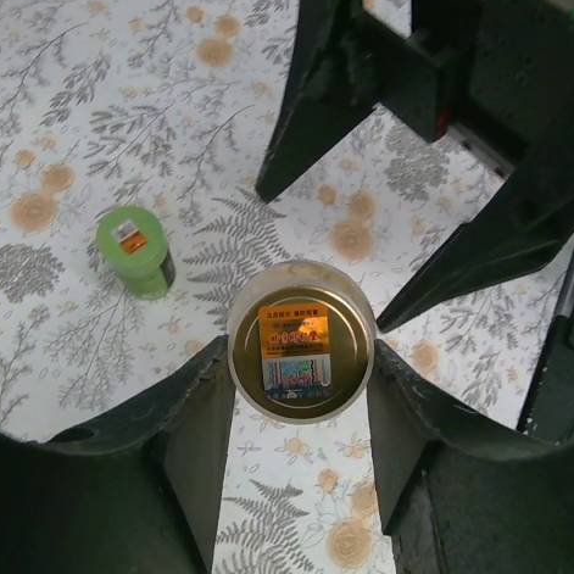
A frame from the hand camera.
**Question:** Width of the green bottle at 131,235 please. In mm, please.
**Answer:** 44 mm

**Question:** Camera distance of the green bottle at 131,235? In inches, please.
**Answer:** 14.0 in

